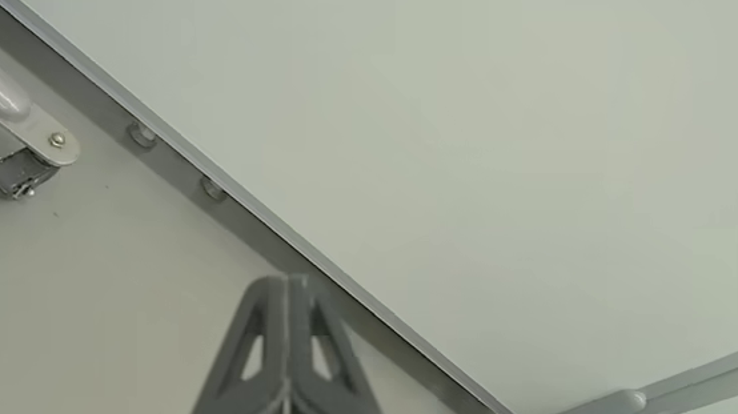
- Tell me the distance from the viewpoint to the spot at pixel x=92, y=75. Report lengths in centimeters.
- 64.7 cm
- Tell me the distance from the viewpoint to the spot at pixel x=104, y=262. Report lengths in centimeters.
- 61.6 cm
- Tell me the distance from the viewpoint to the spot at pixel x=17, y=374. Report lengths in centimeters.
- 48.7 cm
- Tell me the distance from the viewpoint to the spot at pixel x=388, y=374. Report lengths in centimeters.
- 88.2 cm
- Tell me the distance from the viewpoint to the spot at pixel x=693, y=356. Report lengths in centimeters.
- 82.4 cm
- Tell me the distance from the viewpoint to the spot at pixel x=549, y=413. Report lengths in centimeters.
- 91.5 cm
